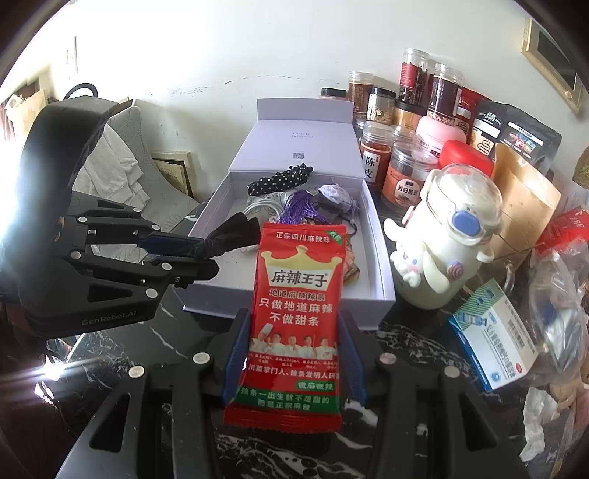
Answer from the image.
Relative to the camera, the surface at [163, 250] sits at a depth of 159 mm.
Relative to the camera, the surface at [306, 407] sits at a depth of 94 mm.
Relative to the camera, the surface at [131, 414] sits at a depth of 43 mm.
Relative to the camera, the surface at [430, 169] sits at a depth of 307 mm.
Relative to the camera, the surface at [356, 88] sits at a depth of 400 mm.
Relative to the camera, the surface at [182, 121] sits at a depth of 712 mm.
